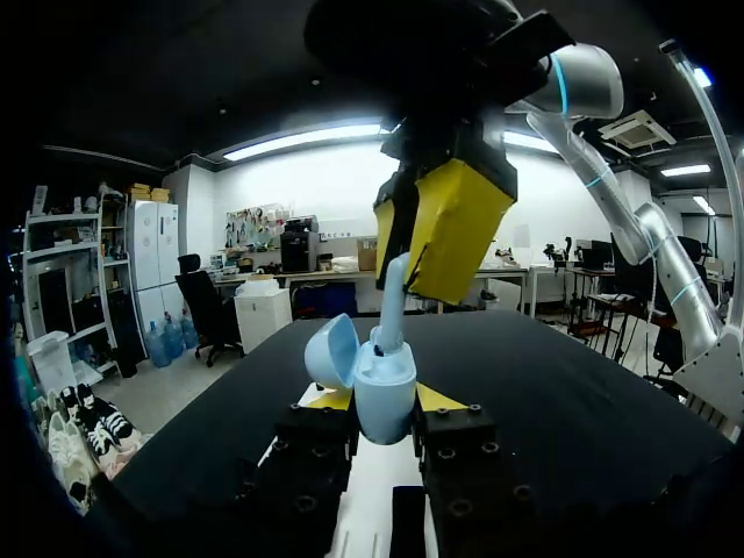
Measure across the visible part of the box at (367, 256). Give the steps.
Actual size ≈ 32.3 cm
Opposite edges: (367, 238), (367, 270)
Size in the image = 270 - 238 = 32 px
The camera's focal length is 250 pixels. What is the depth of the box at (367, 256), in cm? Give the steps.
Distance from the camera = focal length × actual size / size in the image = 250 × 32.3 / 32 = 252.3 cm
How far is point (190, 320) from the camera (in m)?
2.253
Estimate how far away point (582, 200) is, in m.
2.825
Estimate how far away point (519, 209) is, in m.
2.899
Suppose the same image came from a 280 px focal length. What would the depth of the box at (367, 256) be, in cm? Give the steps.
Distance from the camera = focal length × actual size / size in the image = 280 × 32.3 / 32 = 282.6 cm
